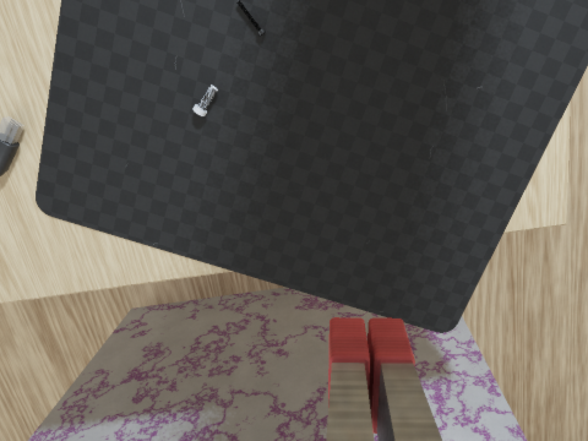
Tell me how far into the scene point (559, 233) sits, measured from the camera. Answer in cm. 96.5
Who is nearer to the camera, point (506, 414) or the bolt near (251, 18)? bolt near (251, 18)
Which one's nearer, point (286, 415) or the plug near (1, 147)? plug near (1, 147)
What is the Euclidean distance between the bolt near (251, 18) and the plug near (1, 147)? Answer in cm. 19.8
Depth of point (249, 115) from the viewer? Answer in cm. 32.8
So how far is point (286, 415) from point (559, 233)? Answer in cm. 71.8
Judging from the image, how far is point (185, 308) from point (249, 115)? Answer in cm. 80.0
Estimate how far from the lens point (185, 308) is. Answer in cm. 105.0
